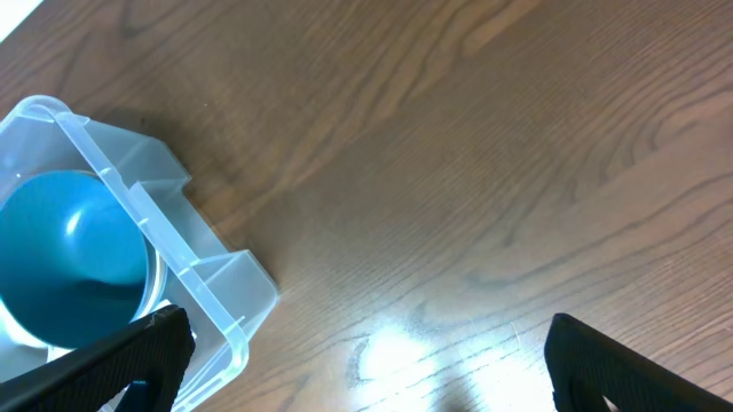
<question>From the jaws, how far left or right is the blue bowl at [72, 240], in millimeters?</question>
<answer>left 317</answer>
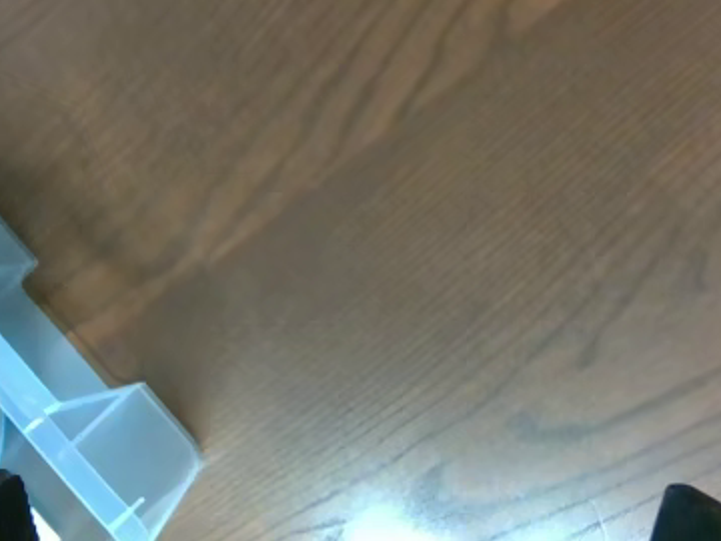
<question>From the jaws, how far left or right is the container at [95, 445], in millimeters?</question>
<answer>left 116</answer>
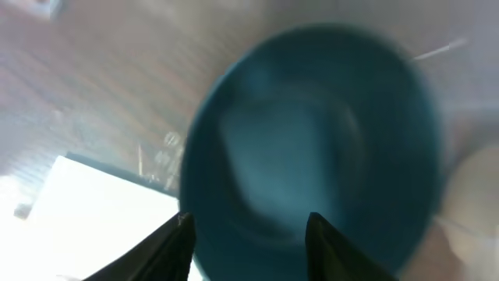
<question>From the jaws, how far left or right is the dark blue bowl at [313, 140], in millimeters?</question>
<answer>right 50</answer>
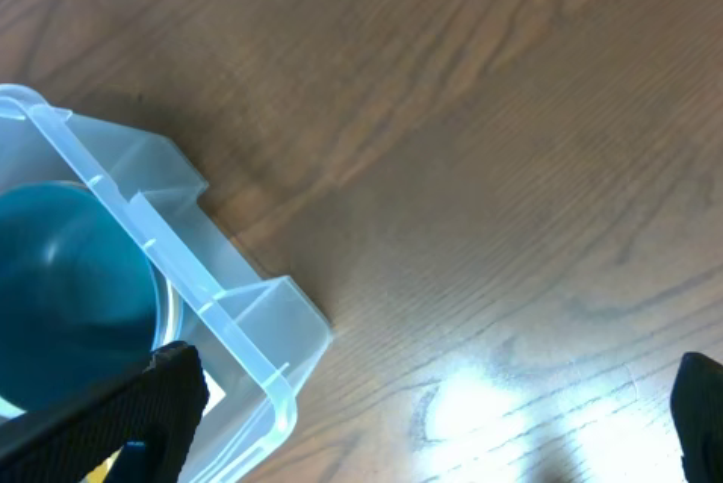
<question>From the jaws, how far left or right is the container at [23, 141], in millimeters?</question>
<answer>left 275</answer>
